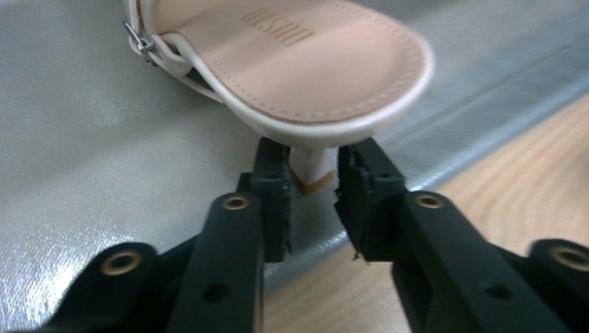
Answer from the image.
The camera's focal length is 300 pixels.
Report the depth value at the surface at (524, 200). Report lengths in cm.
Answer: 13.2 cm
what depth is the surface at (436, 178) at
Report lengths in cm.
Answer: 13.4 cm
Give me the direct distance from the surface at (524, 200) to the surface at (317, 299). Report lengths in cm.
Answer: 10.1 cm
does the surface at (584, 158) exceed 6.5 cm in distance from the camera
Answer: Yes
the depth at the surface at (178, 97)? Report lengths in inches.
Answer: 6.0 in
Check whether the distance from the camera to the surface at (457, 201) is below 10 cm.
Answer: No
